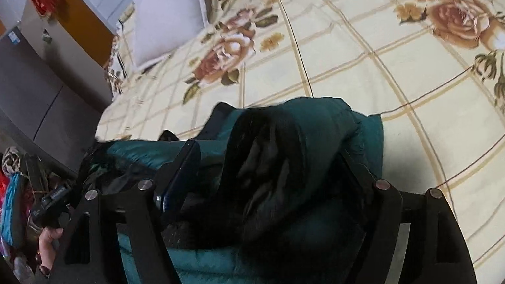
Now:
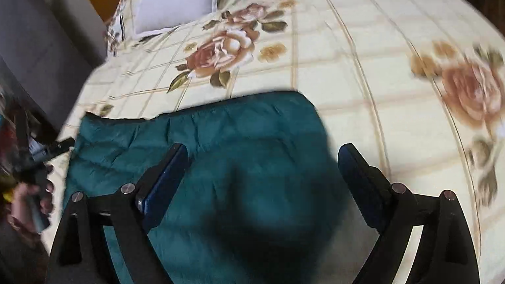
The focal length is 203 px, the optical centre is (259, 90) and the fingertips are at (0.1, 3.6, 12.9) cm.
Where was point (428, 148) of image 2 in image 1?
[435, 75]
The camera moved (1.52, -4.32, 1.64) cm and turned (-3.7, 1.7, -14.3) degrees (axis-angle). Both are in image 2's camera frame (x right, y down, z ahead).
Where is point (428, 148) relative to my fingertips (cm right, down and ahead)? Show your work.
In image 1: (435, 75)
Lens distortion: too large to triangulate
Estimated depth: about 16.2 cm
Right of the camera: about 18.9 cm
Down from the camera: about 6.4 cm
Offset = (right, down, depth) - fingertips = (18.9, 6.4, 16.2) - (0.1, 3.6, 12.9) = (18.8, 2.8, 3.3) cm
Between the fingers? no
